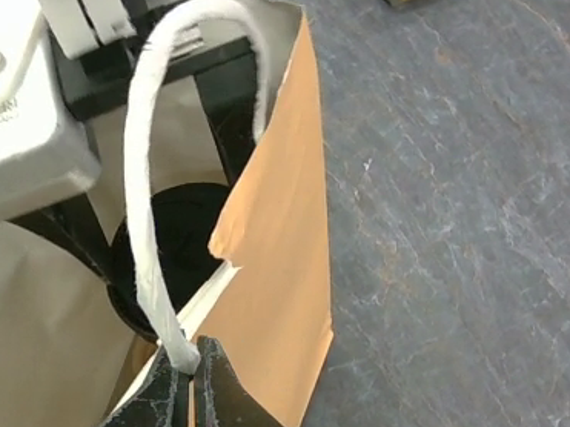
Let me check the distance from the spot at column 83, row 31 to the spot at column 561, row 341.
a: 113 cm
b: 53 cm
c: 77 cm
b
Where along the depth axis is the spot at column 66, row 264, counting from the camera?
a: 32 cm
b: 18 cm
a
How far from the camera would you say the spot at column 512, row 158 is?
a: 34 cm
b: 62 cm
b
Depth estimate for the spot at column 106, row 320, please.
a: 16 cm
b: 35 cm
b
